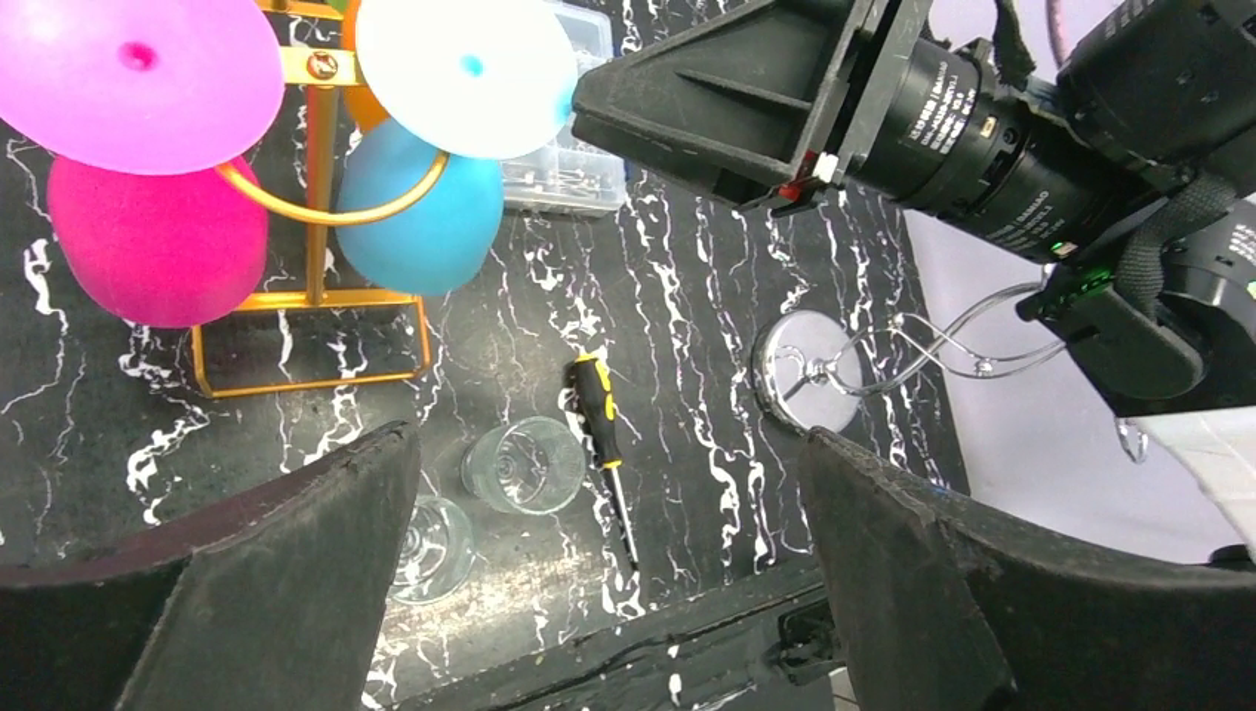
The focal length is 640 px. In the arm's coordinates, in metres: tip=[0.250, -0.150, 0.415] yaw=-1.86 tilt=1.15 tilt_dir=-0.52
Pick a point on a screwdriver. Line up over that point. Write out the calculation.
Screwdriver: at (590, 376)
Where the gripper would land: (371, 482)
Gap right in the picture ≈ 0.173 m
Gap up in the picture ≈ 0.094 m
Picture right, in the arm's axes = (cos(yaw), sin(yaw)) = (cos(-1.86), sin(-1.86)) = (-0.285, -0.958)
Picture up, in the arm's axes = (-sin(yaw), cos(yaw)) = (0.958, -0.285)
Move = gap right × picture right + gap up × picture up = 0.173 × (-0.285, -0.958) + 0.094 × (0.958, -0.285) = (0.041, -0.193) m
Target = tip + move = (0.250, -0.150) + (0.041, -0.193) = (0.291, -0.343) m
Length of the move = √(0.041² + (-0.193)²) = 0.197 m
Lined up before the move (within 0.02 m)? 0.197 ≥ 0.02, so no
